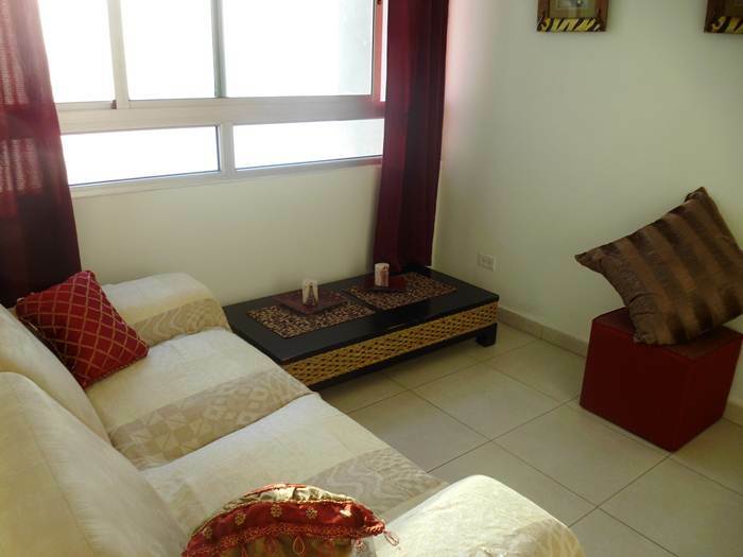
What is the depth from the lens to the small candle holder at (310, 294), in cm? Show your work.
Edges: (309, 279), (310, 305)
Physical span parallel to the image plane ~ 11.9 cm
Apparent span = sqrt((310 - 309)**2 + (305 - 279)**2) = 26 px
Focal length ~ 600 px
Depth = focal length * physical span / apparent span = 600 * 11.9 / 26 = 274.6 cm
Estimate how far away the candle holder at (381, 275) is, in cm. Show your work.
Edges: (381, 262), (381, 287)
Physical span parallel to the image plane ~ 12.6 cm
Apparent span = 287 - 262 = 25 px
Depth = focal length * physical span / apparent span = 600 * 12.6 / 25 = 302.4 cm
